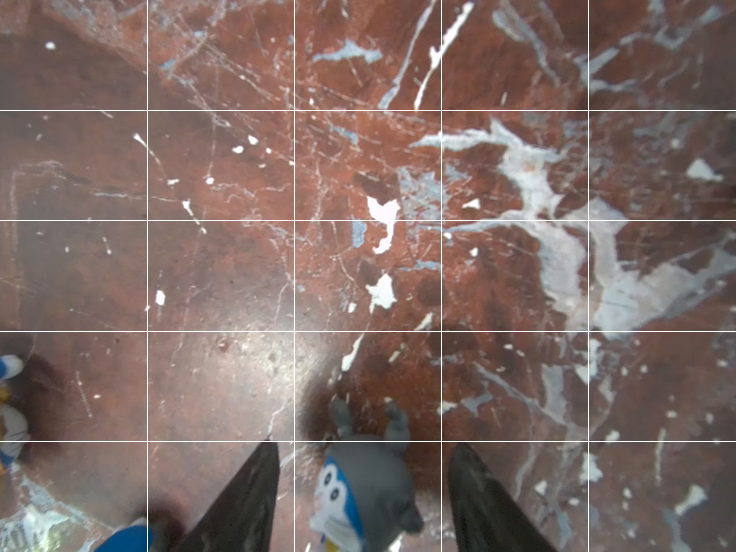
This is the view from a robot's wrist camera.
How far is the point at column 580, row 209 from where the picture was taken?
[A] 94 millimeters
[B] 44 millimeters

[A] 94 millimeters

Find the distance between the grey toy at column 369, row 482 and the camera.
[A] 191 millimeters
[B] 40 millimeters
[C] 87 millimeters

[C] 87 millimeters

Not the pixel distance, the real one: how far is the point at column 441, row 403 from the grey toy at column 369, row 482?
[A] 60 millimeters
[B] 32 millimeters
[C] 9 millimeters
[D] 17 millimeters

[B] 32 millimeters

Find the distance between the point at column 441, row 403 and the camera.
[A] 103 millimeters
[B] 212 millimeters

[A] 103 millimeters

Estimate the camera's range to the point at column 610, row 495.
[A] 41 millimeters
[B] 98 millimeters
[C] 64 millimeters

[B] 98 millimeters

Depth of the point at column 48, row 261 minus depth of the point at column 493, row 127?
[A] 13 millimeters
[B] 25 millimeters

[B] 25 millimeters

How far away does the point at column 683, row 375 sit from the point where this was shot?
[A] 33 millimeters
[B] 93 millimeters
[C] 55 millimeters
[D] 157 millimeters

[B] 93 millimeters

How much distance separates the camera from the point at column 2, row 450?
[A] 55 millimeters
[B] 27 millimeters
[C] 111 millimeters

[C] 111 millimeters

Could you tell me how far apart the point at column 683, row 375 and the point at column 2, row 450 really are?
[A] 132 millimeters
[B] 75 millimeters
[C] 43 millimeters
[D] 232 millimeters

[D] 232 millimeters

